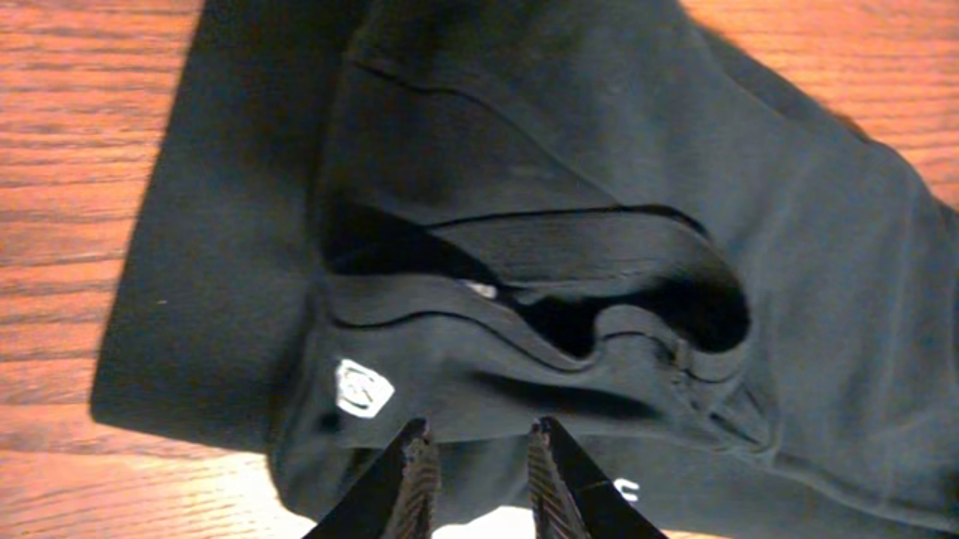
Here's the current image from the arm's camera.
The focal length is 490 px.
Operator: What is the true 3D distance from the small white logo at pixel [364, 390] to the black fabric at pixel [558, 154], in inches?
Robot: Approx. 3.9 inches
